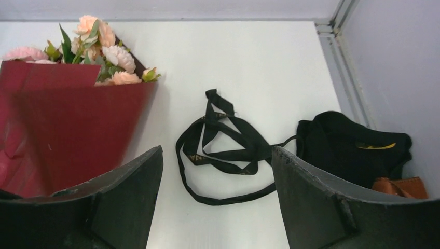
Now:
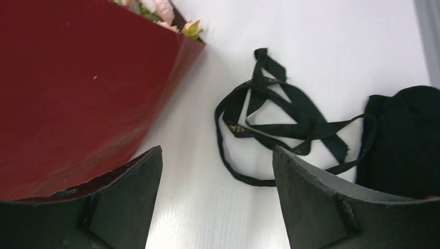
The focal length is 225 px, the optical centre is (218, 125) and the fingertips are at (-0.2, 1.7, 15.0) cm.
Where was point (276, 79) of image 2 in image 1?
[225, 114]
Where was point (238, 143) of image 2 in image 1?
[197, 170]
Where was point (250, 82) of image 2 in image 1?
[204, 118]
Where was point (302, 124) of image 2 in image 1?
[248, 148]
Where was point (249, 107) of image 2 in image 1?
[204, 138]
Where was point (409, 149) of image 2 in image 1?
[328, 159]
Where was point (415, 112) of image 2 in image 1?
[327, 131]
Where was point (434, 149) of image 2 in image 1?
[344, 157]
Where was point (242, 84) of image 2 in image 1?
[198, 120]
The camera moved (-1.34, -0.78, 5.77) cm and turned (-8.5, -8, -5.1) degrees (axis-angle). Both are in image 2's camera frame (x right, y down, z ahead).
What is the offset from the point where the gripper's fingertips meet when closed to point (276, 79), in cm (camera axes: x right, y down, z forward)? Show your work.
Same point in image 1: (225, 114)
Lens distortion: small
Without the rotation = (225, 114) rotated by (8.5, 8, 5.1) degrees = (260, 82)
Parallax in x = 260 − 276 = -16 px
Pixels from centre = 260 − 218 = 42 px
Depth = (focal length × move right − pixels from centre × move ahead) ÷ parallax = (225 × (-1.34) − 42 × 5.77) ÷ (-16) = (-301.5 − 242.34) ÷ (-16) = -543.84 ÷ (-16) = 34.0 cm
Right of the camera = (x − centre x) × depth ÷ focal length = (276 − 218) × 34.0 ÷ 225 = 8.8 cm
Down from the camera = (y − centre y) × depth ÷ focal length = (79 − 125) × 34.0 ÷ 225 = -7.0 cm
From the fingertips = (right, down, depth) − fingertips = (8.8, -7.0, 34.0) − (-0.2, 1.7, 15.0) = (9.0, -8.7, 19.0) cm
Would the fingertips close on that exact spot? no
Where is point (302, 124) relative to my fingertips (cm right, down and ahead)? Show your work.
Same point in image 1: (248, 148)
Lens distortion: small
Without the rotation = (248, 148) rotated by (8.5, 8, 5.1) degrees = (280, 119)
Parallax in x = 280 − 302 = -22 px
Pixels from centre = 280 − 218 = 62 px
Depth = (focal length × move right − pixels from centre × move ahead) ÷ parallax = (225 × (-1.34) − 62 × 5.77) ÷ (-22) = (-301.5 − 357.74) ÷ (-22) = -659.24 ÷ (-22) = 30.0 cm
Right of the camera = (x − centre x) × depth ÷ focal length = (302 − 218) × 30.0 ÷ 225 = 11.2 cm
Down from the camera = (y − centre y) × depth ÷ focal length = (124 − 125) × 30.0 ÷ 225 = -0.1 cm
From the fingertips = (right, down, depth) − fingertips = (11.2, -0.1, 30.0) − (-0.2, 1.7, 15.0) = (11.4, -1.8, 15.0) cm
Would the fingertips close on that exact spot? no
